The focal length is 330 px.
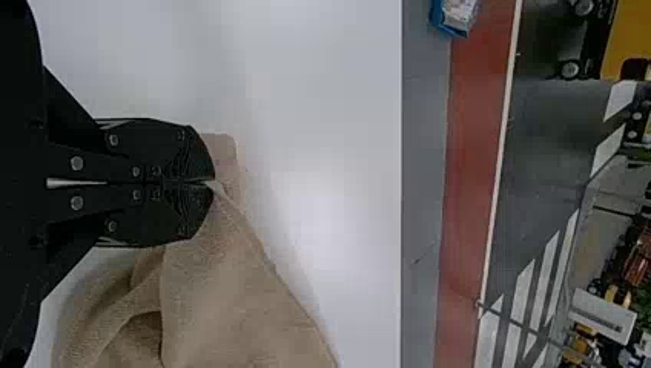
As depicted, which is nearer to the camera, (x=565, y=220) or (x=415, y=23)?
(x=415, y=23)

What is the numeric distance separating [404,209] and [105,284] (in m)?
1.86

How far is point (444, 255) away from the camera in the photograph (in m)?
2.58

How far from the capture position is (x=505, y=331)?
437.5cm

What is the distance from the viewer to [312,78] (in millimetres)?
417

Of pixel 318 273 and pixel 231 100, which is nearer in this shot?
pixel 231 100

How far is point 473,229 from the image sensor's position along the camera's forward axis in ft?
9.29

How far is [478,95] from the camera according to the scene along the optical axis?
7.665 ft

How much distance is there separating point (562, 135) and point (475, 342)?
8.637 ft

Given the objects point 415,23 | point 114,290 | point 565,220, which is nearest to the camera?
point 114,290

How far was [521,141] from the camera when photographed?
10.139 feet

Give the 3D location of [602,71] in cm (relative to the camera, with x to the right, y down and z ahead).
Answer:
(252.5, -101.7, 300.0)

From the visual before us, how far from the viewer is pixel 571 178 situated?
474.7 cm

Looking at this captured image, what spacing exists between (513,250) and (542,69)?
6.379 ft

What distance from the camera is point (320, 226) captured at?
0.49 m

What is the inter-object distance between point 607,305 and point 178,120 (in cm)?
786.4

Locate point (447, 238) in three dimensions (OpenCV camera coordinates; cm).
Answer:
(93.4, 42.9, 254.4)

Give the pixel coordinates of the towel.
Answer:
(231, 282)
